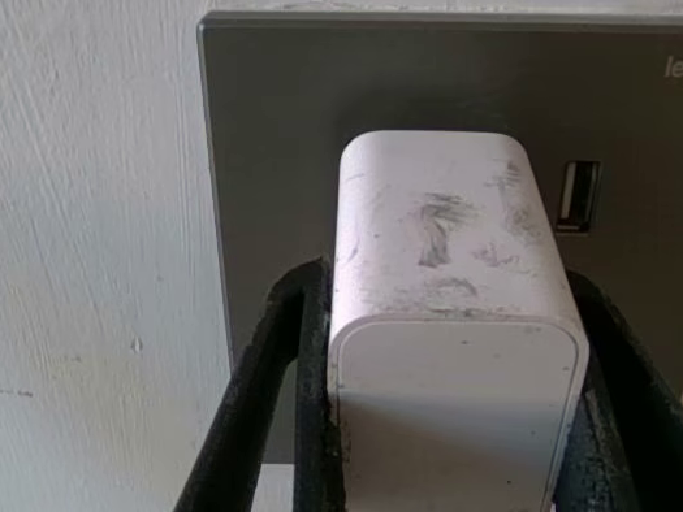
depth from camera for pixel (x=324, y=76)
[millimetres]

136 mm

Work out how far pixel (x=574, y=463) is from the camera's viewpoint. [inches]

3.8 in

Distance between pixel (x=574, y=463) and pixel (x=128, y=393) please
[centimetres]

10.8 cm

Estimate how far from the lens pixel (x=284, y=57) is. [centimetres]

13.5 cm

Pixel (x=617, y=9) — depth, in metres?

0.137 m

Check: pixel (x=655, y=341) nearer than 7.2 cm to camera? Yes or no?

No

